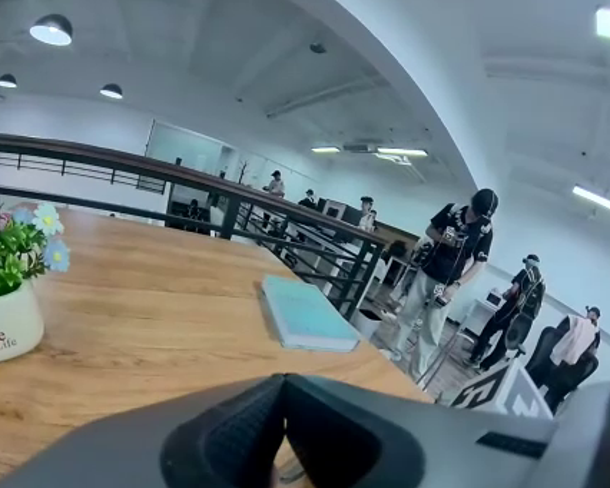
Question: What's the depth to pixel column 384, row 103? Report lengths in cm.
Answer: 346.8cm.

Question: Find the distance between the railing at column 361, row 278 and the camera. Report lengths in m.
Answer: 1.801m.

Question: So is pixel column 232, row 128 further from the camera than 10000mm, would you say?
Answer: Nope.

